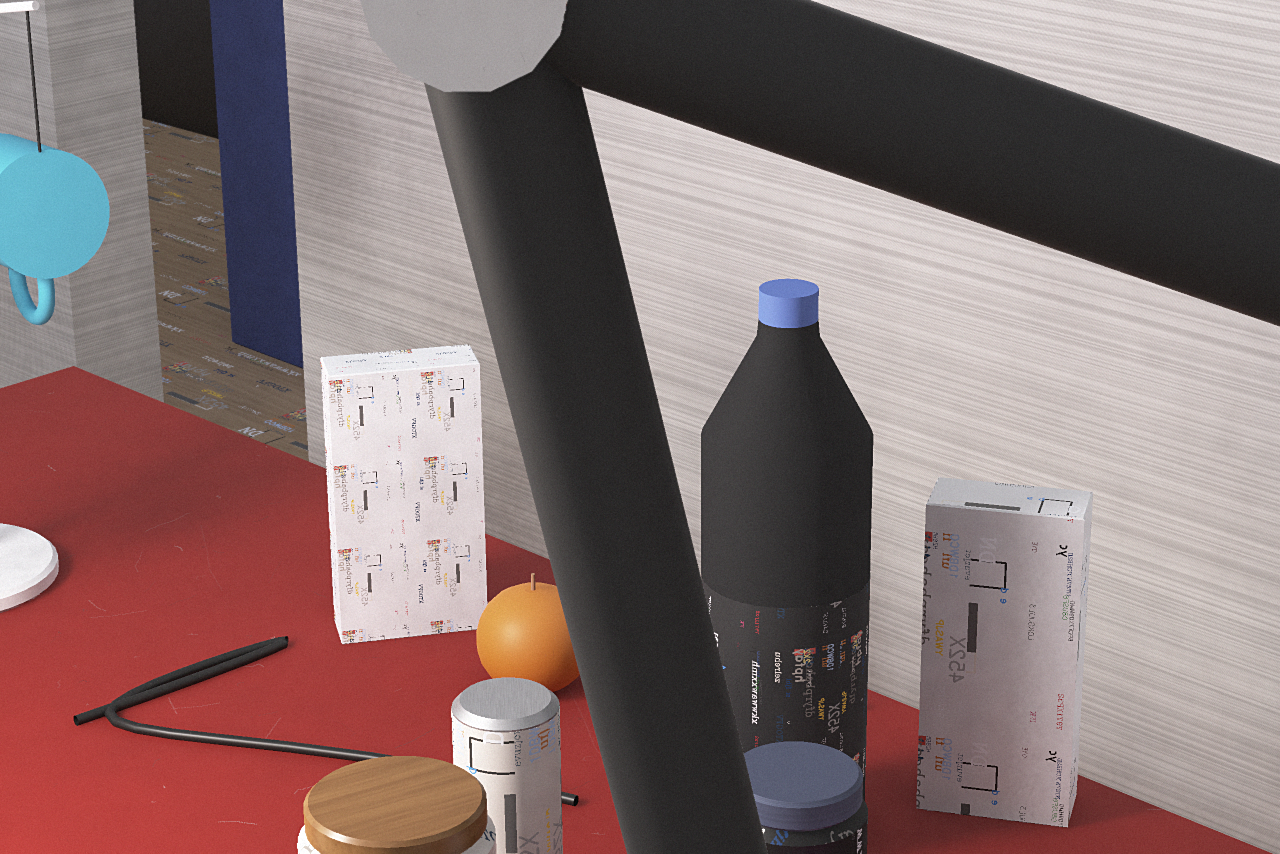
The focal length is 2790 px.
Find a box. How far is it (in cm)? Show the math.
Location: (1003, 650)
Endpoints: (991, 817), (1010, 484)
Size in the image = sqrt((1010 - 991)^2 + (817 - 484)^2) = 334 px
Actual size ≈ 18.7 cm
Depth = focal length * actual size / size in the image = 2790 * 18.7 / 334 = 156.2 cm
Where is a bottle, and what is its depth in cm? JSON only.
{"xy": [790, 534], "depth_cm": 139.9}
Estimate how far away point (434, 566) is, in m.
1.727
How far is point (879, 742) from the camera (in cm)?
160.7
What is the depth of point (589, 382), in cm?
93.7
